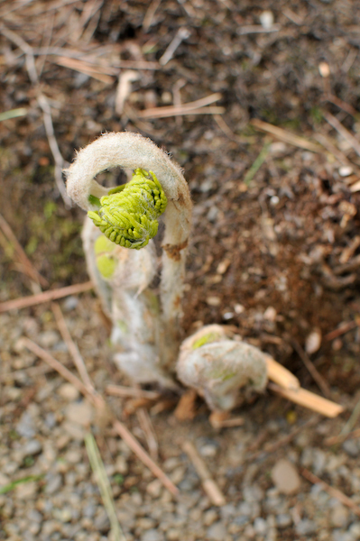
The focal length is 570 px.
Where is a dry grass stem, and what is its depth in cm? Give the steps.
Pixel: (103, 405)
Edge pixels: (27, 338), (177, 495)
Apparent size = √((177 - 27)² + (495 - 338)²) = 217 px
Physical size ≈ 9.5 cm
Distance from the camera = focal length × physical size / apparent size = 570 × 9.5 / 217 = 25.0 cm
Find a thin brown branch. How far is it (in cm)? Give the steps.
Pixel: (72, 347)
Edge pixels: (52, 303), (91, 392)
Apparent size = √((91 - 52)² + (392 - 303)²) = 97 px
Physical size ≈ 4.6 cm
Distance from the camera = focal length × physical size / apparent size = 570 × 4.6 / 97 = 27.0 cm
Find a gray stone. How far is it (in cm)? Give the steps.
Pixel: (285, 477)
Edge pixels: (279, 460), (292, 493)
Apparent size = √((292 - 279)² + (493 - 460)²) = 35 px
Physical size ≈ 1.5 cm
Distance from the camera = focal length × physical size / apparent size = 570 × 1.5 / 35 = 24.4 cm
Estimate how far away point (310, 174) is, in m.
0.265
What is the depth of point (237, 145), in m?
0.277
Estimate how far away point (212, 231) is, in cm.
25.6
